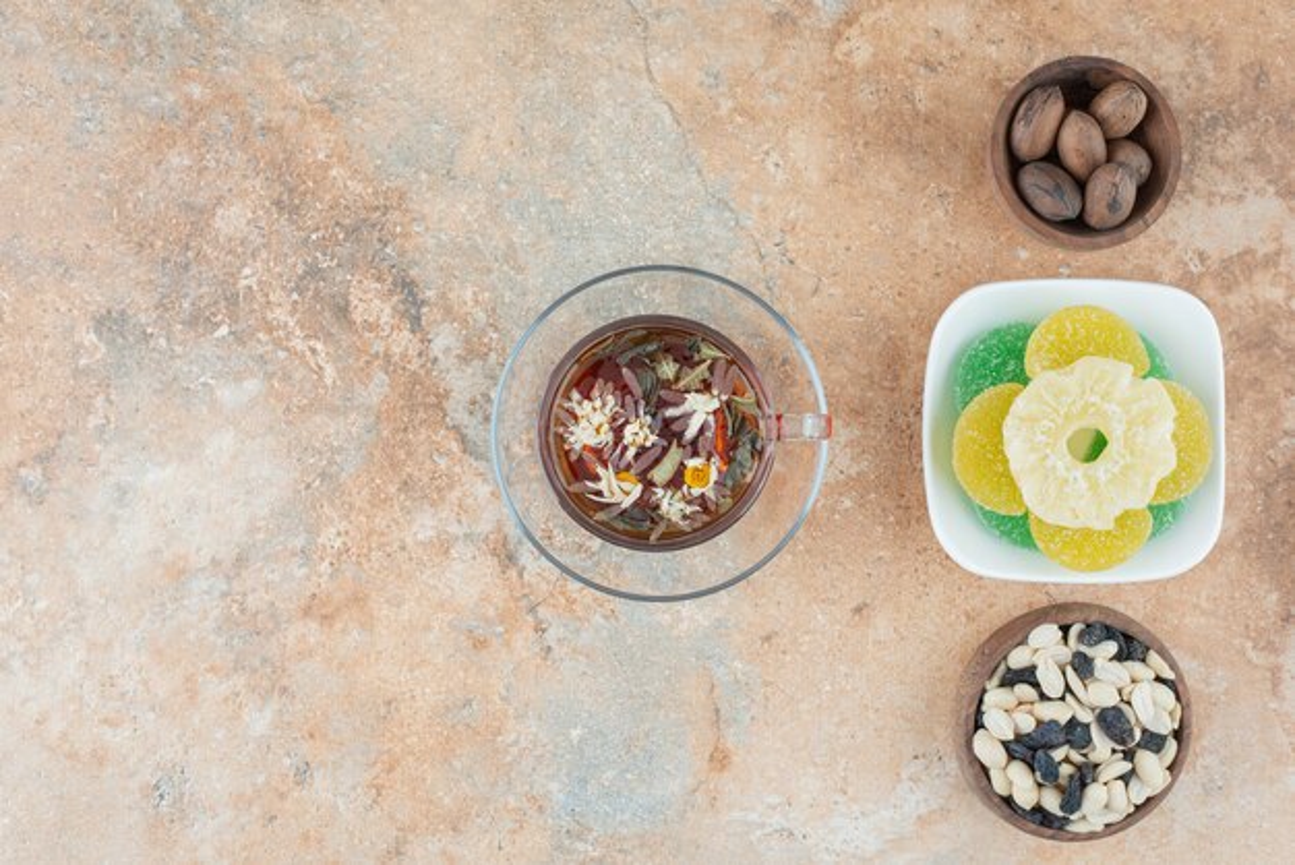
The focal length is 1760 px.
1. The dried pineapple ring located at <1074, 414> is less than 120 centimetres from camera, true?
yes
2. How far is the wooden bowl located at <1000, 652> from where the picture was taken? Round it. Spell it out.
seventy-eight centimetres
3. How far back from the lens is the spot at pixel <452, 218>? Round it. Spell it out.
seventy-nine centimetres
